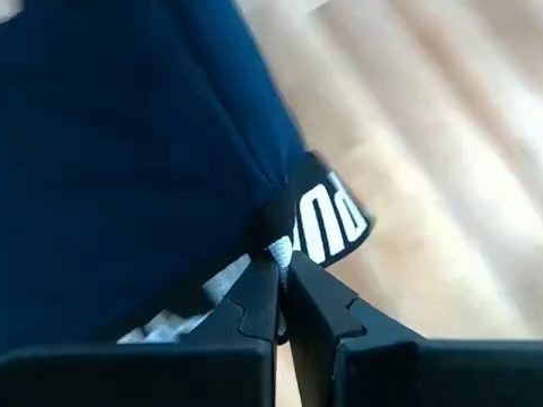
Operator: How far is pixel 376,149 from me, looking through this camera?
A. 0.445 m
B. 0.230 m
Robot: B
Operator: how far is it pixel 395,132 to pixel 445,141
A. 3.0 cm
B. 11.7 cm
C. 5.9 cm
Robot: A
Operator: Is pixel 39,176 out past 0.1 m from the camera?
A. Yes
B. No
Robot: A
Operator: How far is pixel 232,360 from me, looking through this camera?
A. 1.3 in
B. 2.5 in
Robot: A
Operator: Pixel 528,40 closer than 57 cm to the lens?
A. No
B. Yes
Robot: B
